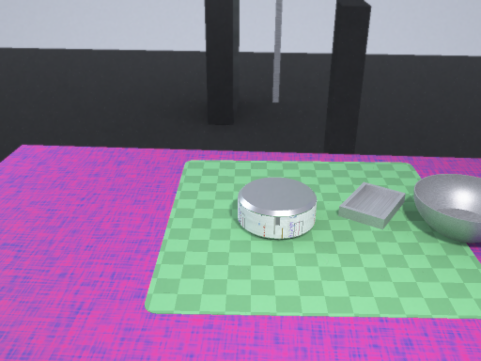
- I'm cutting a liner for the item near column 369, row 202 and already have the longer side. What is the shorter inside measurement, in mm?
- Approx. 42 millimetres.
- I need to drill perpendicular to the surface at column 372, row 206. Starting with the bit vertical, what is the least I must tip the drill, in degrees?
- Approx. 0 degrees.
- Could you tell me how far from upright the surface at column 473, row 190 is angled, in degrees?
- Approx. 25 degrees.
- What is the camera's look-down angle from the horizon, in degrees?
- Approx. 27 degrees.
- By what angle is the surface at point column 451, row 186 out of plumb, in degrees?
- Approx. 23 degrees.
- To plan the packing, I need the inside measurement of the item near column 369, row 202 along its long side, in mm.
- Approx. 63 millimetres.
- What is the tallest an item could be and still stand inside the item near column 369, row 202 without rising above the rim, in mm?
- Approx. 8 millimetres.
